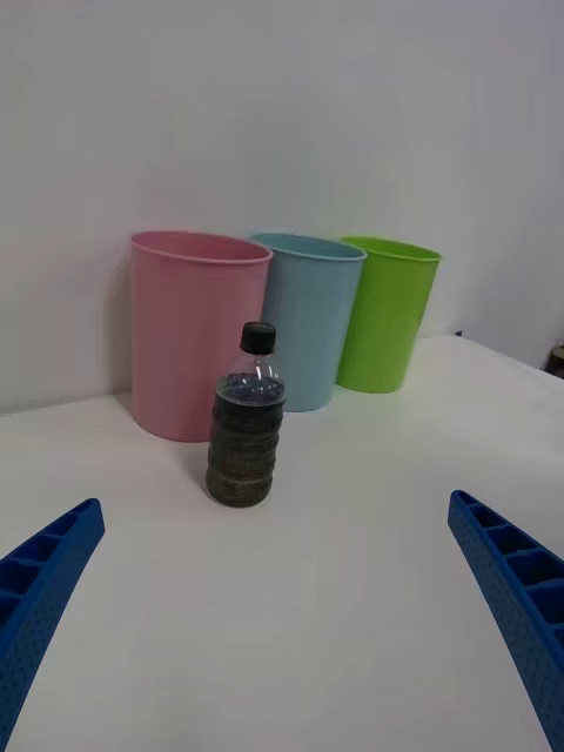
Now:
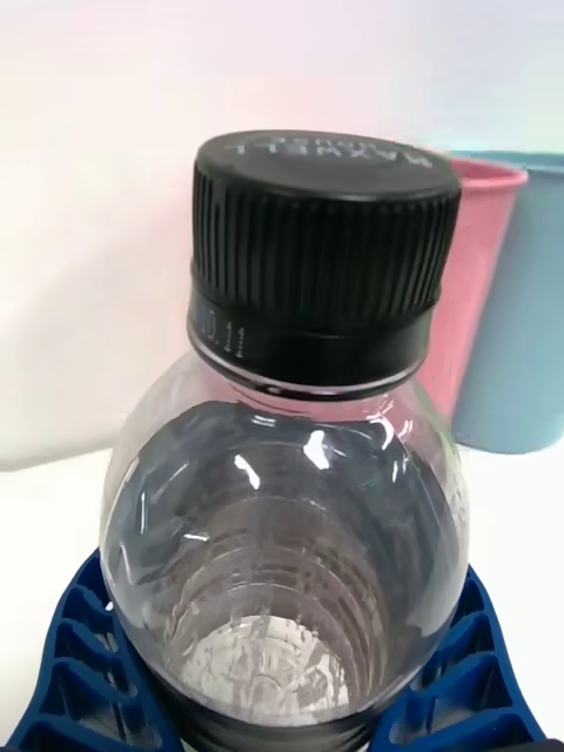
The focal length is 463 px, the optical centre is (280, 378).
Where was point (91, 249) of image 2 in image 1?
[31, 278]
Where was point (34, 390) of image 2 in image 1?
out of view
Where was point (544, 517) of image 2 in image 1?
[301, 439]
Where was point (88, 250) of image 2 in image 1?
[30, 279]
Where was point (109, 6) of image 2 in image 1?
[53, 151]
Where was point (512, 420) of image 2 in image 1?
[291, 388]
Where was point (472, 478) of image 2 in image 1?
hidden
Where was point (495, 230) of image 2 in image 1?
[251, 280]
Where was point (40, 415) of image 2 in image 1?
out of view
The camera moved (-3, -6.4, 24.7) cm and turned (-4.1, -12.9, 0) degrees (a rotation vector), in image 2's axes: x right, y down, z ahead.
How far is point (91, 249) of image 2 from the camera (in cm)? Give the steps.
Same point in image 1: (31, 278)
Lens distortion: small
Corrected for the turn = (31, 278) rotated by (4.1, 12.9, 0) degrees = (150, 253)
Parallax in x = 150 - 91 = 59 px
Pixels from centre = 150 - 280 = -130 px
Depth = (focal length · move right - pixels from centre · move ahead) / parallax = (463 · (-3) - (-130) · 24.7) / 59 = (-1389 - (-3211)) / 59 = 1822 / 59 = 30.9 cm
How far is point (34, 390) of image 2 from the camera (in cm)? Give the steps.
Same point in image 1: out of view, so can't triangulate
Depth ≈ 34.4 cm
